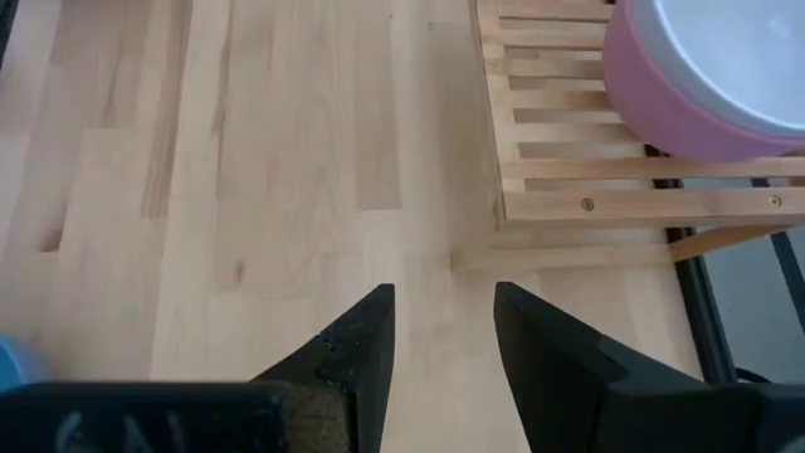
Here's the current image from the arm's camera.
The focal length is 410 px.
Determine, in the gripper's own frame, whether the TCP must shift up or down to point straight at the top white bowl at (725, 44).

up

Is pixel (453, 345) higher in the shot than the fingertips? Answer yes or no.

no

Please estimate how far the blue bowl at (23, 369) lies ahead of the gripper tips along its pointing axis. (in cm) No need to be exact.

14 cm

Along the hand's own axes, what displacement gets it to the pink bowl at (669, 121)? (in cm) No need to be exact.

14 cm right, then 3 cm up, then 14 cm forward

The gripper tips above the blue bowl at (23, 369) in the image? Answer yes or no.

yes

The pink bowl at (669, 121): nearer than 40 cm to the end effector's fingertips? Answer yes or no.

yes

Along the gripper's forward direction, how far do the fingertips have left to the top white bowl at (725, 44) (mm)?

193 mm

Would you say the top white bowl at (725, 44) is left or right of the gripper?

right

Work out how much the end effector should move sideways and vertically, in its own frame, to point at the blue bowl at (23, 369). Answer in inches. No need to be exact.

11 in left, then 6 in down

